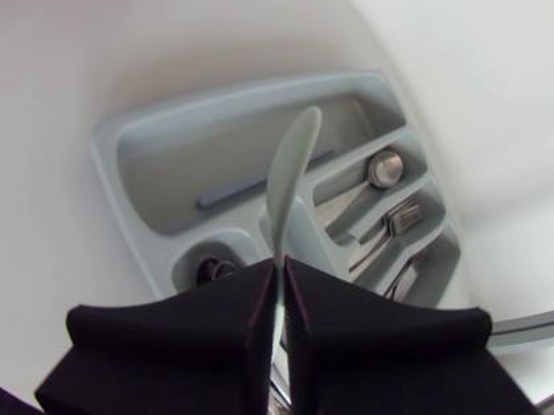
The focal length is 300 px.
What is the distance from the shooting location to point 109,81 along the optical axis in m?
0.19

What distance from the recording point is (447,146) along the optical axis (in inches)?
22.77

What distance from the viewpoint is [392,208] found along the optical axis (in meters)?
0.35

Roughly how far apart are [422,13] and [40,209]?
0.69 metres

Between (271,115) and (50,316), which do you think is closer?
(50,316)

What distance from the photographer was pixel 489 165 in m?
0.53

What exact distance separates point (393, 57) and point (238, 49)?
440 mm

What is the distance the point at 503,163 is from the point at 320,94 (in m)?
0.48

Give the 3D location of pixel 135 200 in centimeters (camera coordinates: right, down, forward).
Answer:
(-9.5, -0.4, 18.7)

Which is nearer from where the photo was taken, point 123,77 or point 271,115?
point 123,77

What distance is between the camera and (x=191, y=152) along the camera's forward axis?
0.22 metres

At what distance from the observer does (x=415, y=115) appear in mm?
558

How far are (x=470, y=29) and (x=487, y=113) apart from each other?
0.18 m

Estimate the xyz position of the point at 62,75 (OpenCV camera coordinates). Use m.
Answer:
(-0.162, -0.095, 0.167)

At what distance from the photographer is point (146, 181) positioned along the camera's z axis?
19.4 centimetres

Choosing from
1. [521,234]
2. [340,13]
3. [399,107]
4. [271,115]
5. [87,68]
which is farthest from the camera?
[521,234]

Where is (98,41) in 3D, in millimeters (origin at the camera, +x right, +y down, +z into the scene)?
(-150, -134, 189)

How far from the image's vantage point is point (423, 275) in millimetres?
354

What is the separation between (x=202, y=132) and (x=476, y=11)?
1.898ft

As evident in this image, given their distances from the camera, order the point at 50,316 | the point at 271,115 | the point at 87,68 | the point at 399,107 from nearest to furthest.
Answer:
the point at 50,316 < the point at 87,68 < the point at 271,115 < the point at 399,107

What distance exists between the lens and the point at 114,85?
0.19m

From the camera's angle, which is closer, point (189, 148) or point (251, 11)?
point (189, 148)

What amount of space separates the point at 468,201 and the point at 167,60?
664 millimetres
